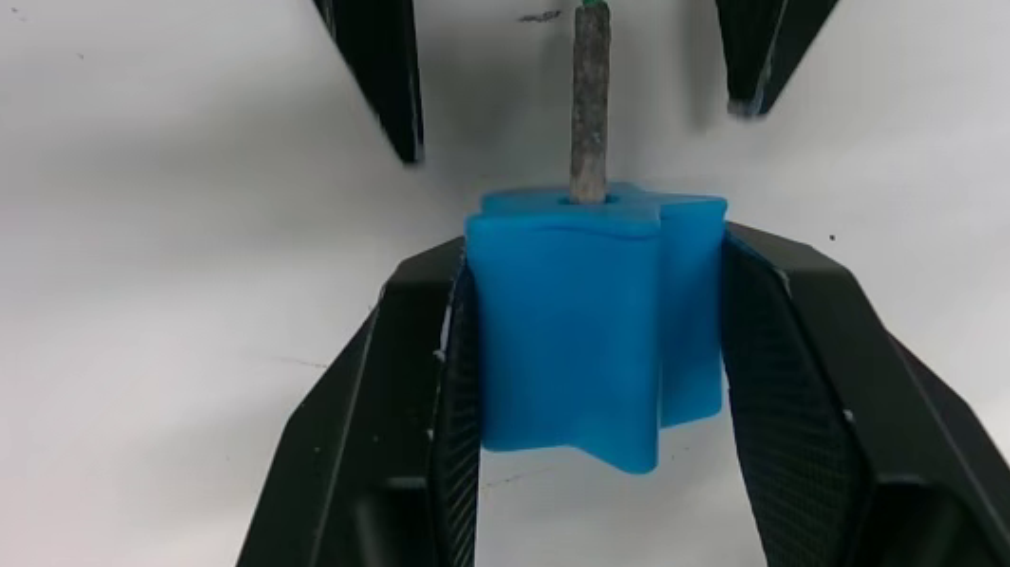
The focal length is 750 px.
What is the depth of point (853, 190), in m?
0.12
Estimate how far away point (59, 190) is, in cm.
9.8
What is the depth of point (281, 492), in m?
0.06
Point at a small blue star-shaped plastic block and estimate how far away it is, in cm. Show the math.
Location: (597, 294)
Endpoints: (592, 453), (597, 204)
Apparent size = √((597 - 592)² + (453 - 204)²) = 249 px
Physical size ≈ 2.8 cm
Distance = focal length × physical size / apparent size = 750 × 2.8 / 249 = 8.4 cm
